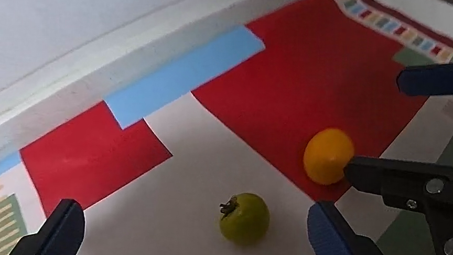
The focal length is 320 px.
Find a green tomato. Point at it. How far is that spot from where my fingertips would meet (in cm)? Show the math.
Where the fingertips would meet: pixel (195, 200), depth ~ 13.1 cm
Green tomato: pixel (244, 218), depth ~ 16.4 cm
Ahead = object depth - fingertip depth = 16.4 - 13.1 = 3.3 cm
Right of the fingertips ~ 2.6 cm
Down from the fingertips ~ 1.9 cm
Distance = sqrt(ahead**2 + right**2 + down**2) = sqrt(3.3**2 + 2.6**2 + 1.9**2) = 4.6 cm
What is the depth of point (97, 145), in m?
0.24
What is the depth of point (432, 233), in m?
0.08
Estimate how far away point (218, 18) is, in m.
0.31
